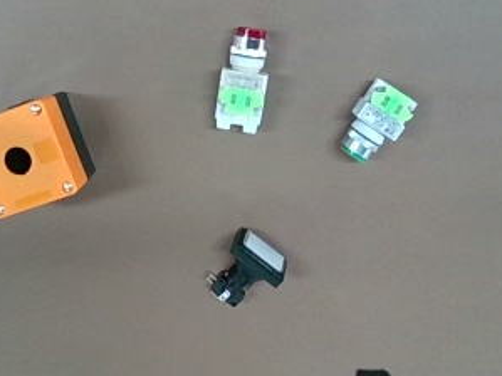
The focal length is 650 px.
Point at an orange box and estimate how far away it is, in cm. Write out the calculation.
Location: (29, 155)
Edge pixels: (11, 108), (46, 203)
Span in the image = √((46 - 11)² + (203 - 108)²) = 101 px
True span ≈ 7.7 cm
Depth = focal length × true span / span in the image = 650 × 7.7 / 101 = 49.6 cm
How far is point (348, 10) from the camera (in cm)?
51.8
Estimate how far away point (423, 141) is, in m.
0.536
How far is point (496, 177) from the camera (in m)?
0.538
